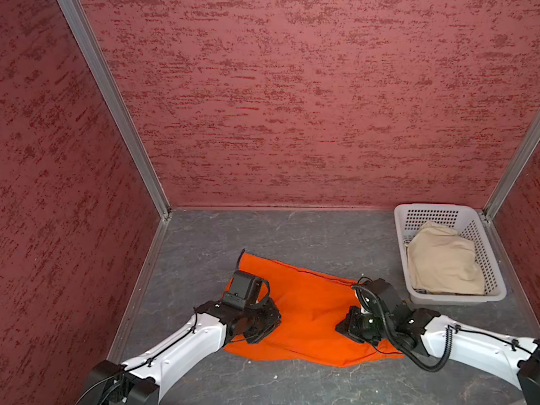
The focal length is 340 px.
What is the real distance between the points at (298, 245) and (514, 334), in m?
0.73
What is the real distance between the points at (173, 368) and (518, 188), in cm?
114.5
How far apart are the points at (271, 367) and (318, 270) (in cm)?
32.5
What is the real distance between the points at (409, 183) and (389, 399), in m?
0.70
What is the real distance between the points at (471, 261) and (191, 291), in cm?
84.4
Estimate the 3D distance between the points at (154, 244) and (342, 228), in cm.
66.3
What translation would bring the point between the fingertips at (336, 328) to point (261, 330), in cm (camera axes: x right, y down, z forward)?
-17.8, -1.7, -8.6
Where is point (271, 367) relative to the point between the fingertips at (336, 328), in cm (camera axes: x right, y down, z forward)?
-16.7, 10.7, 2.3
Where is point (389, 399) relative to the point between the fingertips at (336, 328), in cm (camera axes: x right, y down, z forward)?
12.7, 16.6, -3.1
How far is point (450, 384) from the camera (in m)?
0.86
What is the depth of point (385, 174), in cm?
114.8
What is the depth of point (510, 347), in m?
0.50
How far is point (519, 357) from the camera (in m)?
0.47
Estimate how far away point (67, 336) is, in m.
0.78
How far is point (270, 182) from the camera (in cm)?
118.2
